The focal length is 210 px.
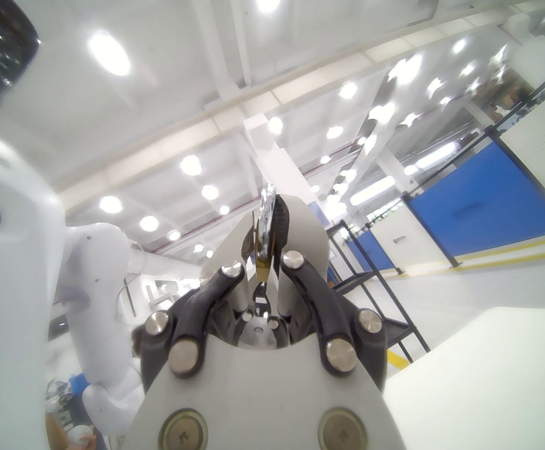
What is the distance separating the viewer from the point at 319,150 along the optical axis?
4593 mm

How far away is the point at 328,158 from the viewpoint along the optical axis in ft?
16.442

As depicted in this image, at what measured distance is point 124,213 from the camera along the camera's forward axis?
11.652 ft

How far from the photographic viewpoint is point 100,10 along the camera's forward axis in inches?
57.84

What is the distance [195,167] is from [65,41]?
205.2cm

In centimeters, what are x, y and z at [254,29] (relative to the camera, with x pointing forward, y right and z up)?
(215.6, -20.9, 222.3)

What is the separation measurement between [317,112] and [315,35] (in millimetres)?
1181

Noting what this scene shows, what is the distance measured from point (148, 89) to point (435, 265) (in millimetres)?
4405

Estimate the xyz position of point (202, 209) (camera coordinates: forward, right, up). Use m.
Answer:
(4.627, -1.574, 0.354)

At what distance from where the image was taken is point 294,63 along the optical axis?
9.090 feet

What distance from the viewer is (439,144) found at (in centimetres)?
546.2

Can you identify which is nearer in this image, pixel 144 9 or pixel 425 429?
pixel 425 429

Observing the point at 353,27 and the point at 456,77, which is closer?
the point at 353,27

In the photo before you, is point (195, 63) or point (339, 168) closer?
point (195, 63)

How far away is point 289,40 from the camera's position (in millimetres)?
2434

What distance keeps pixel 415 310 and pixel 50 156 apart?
466.3 centimetres

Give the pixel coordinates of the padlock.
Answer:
(264,231)

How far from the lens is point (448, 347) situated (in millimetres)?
486
